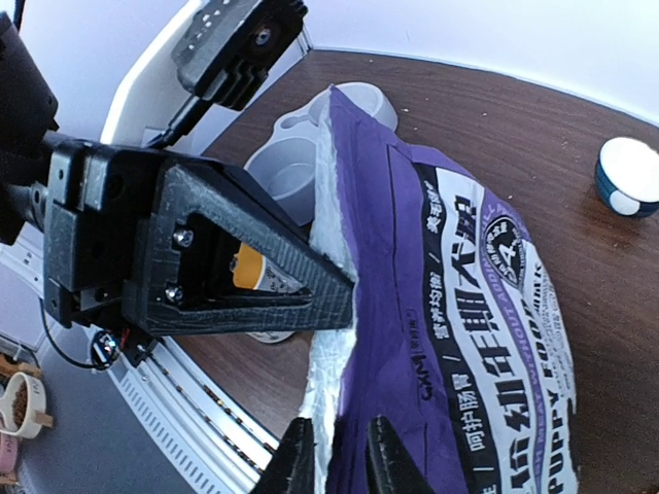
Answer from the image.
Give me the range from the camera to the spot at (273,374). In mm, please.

397

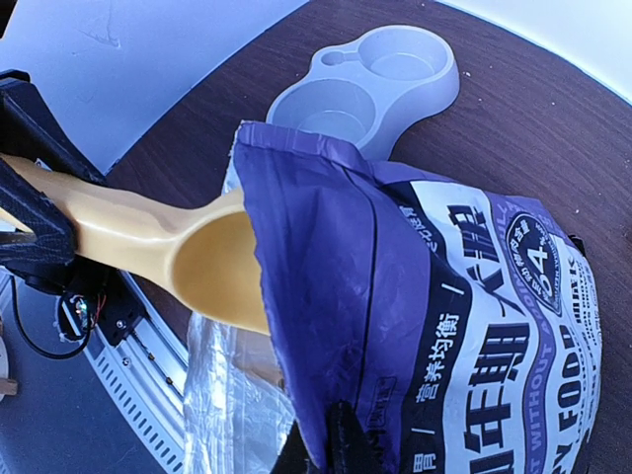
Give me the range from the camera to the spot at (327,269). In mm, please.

96

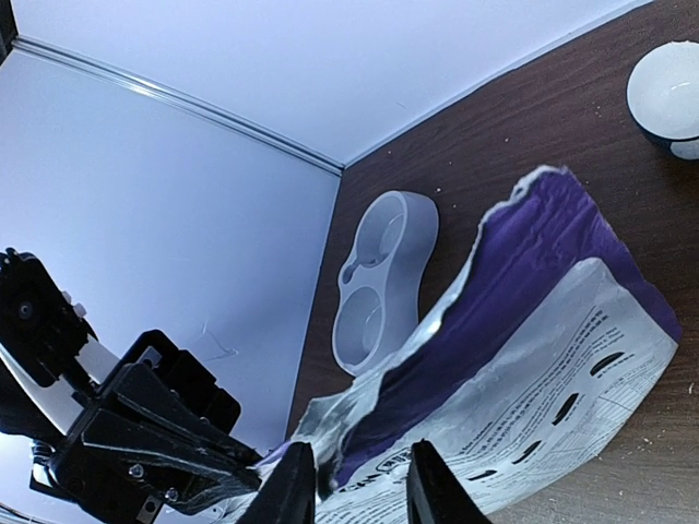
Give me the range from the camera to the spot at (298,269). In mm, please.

873

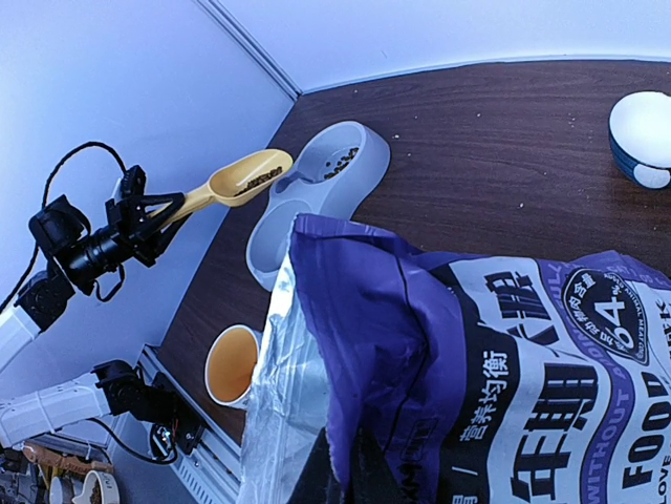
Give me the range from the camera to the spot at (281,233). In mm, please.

568

